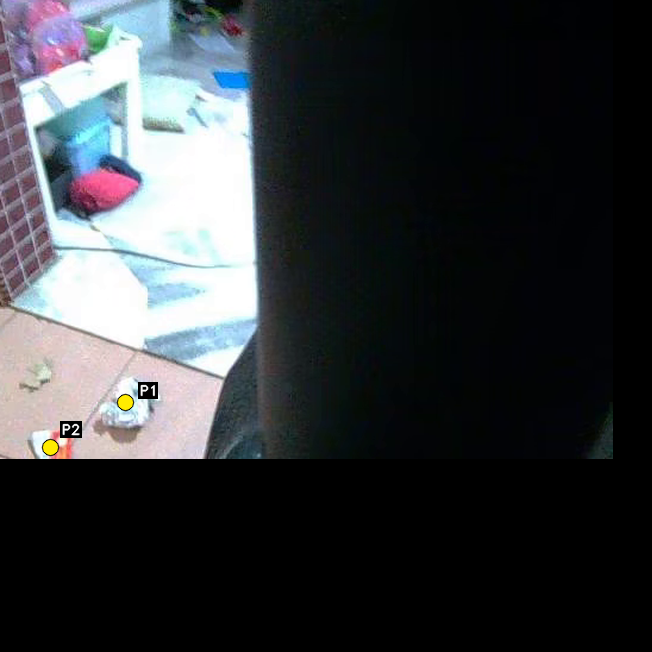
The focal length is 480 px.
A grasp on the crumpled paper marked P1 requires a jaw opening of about 0.095m.
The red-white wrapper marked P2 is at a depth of 0.847m.
